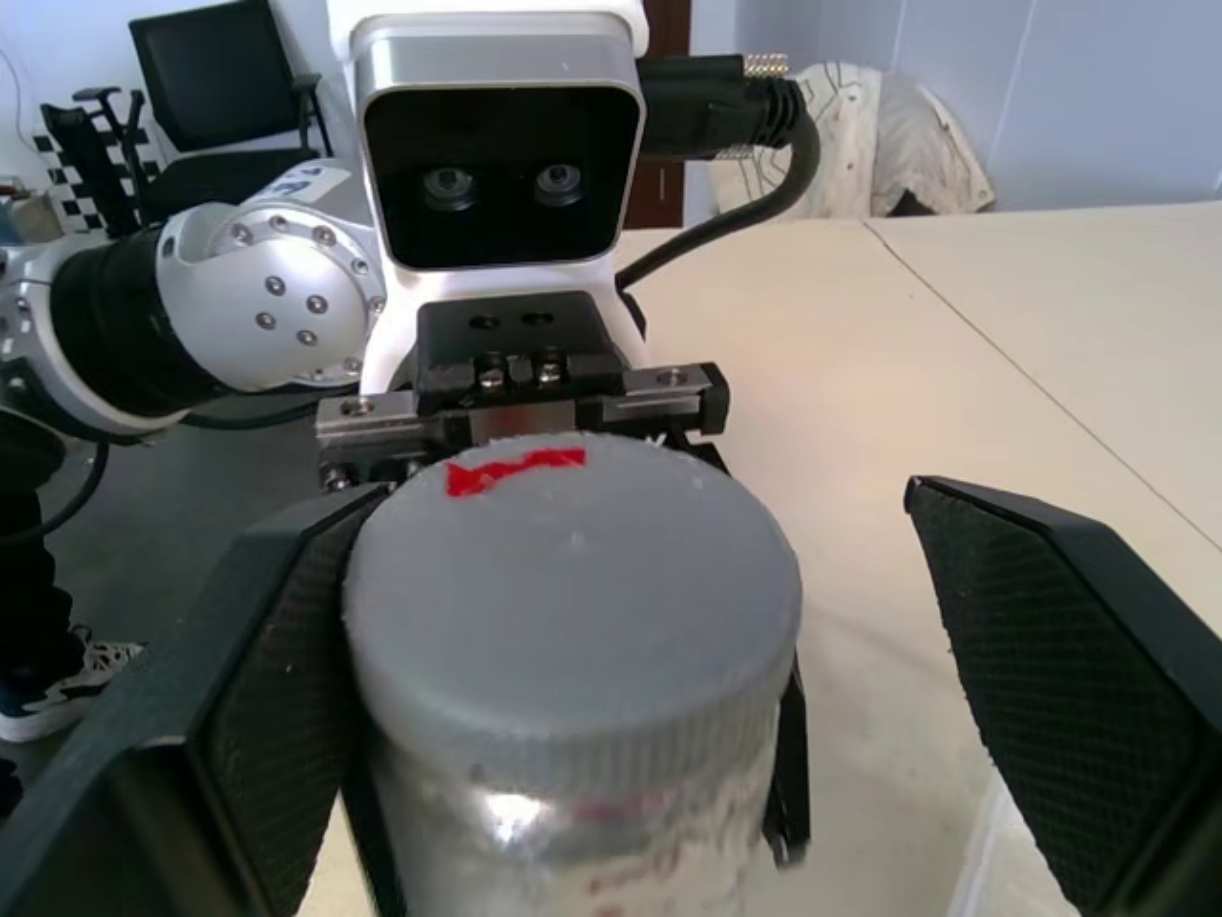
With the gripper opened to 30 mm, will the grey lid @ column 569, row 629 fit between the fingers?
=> No.
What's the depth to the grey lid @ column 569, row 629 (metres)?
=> 0.071
